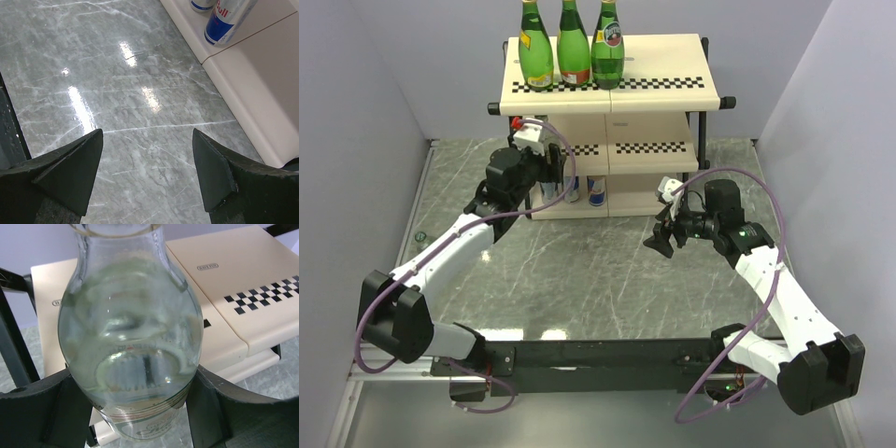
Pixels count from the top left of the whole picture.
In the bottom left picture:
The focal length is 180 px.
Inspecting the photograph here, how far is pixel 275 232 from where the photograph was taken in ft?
1.250

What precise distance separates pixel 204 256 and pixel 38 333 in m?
0.446

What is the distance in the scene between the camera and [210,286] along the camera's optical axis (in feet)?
0.924

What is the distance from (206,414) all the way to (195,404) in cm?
1.8

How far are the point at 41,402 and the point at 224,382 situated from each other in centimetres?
8.1

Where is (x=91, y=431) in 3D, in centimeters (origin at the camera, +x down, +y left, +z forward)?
(17.7, 10.7, 34.0)

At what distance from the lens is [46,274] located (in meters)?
0.275

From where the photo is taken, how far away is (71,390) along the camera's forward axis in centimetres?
9.0

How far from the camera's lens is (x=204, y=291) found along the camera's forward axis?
0.275 m

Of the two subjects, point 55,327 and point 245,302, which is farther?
point 245,302

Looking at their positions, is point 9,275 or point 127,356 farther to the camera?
point 9,275

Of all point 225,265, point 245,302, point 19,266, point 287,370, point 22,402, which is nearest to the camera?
point 22,402

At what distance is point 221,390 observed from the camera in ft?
0.257

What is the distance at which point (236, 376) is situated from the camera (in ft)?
1.382

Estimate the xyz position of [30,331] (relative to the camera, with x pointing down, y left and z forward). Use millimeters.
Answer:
(-15, 318, 485)

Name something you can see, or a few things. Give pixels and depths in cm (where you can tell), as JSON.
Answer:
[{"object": "clear glass bottle", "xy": [131, 317]}, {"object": "checkered strip", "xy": [264, 295], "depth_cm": 27.9}]

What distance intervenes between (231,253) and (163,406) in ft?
1.163

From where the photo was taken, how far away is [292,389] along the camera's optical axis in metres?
0.437
